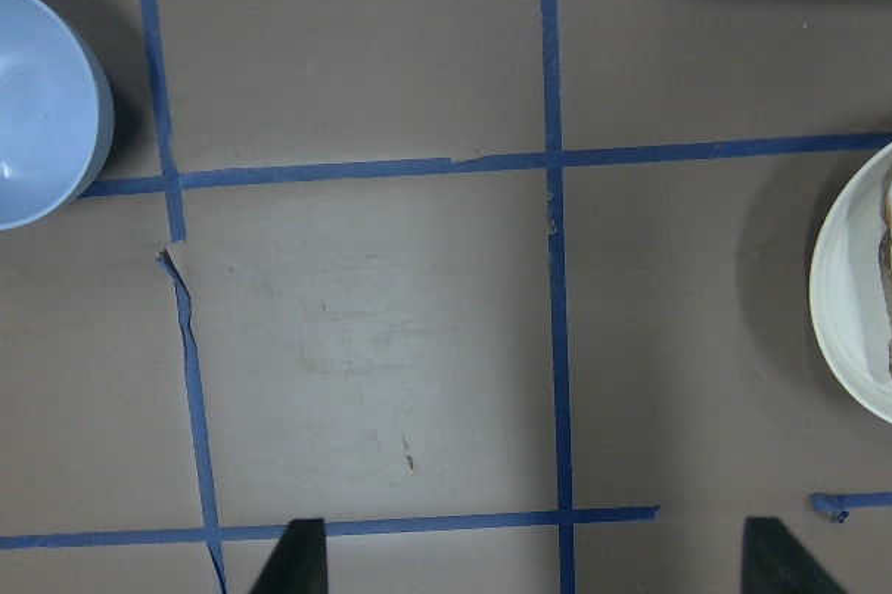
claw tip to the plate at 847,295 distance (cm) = 35.5
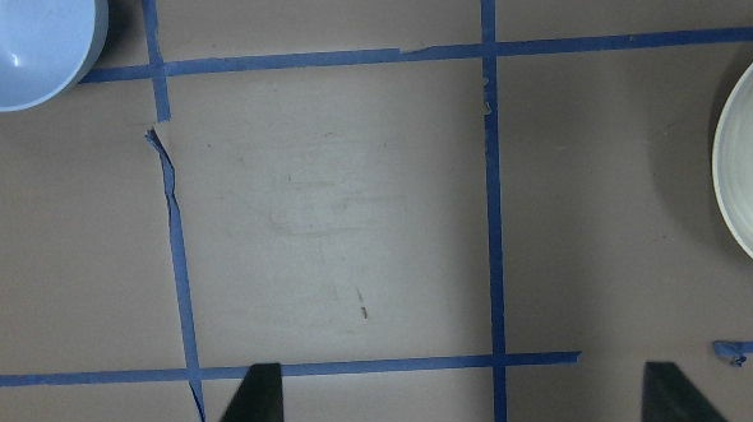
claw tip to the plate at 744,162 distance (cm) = 35.7
